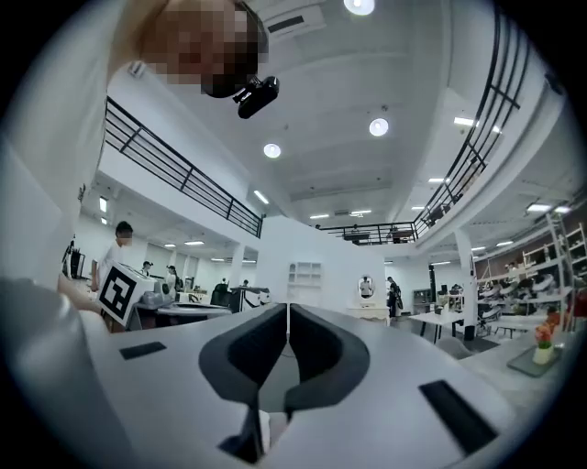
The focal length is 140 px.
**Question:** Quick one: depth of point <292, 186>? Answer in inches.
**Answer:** 257.9 inches

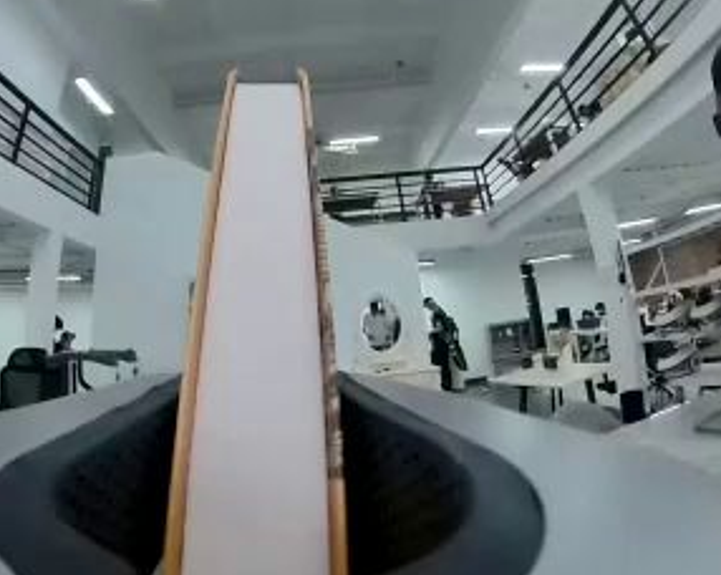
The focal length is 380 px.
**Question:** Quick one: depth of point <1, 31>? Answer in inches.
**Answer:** 87.5 inches

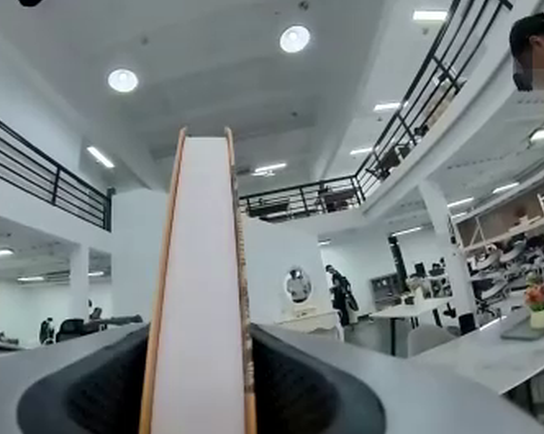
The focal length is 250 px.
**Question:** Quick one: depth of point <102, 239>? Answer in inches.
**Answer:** 155.1 inches

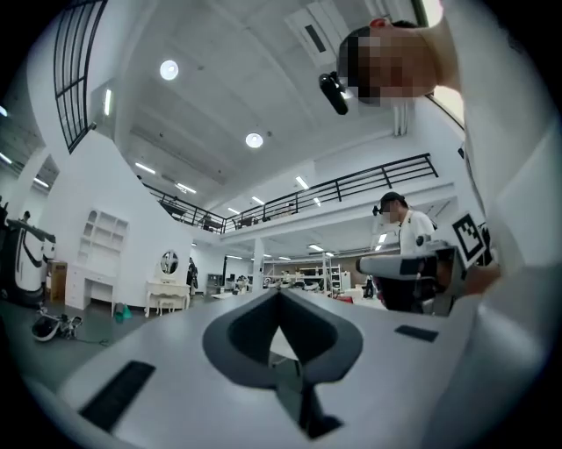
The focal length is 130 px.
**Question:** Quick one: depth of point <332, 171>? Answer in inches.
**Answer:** 150.7 inches

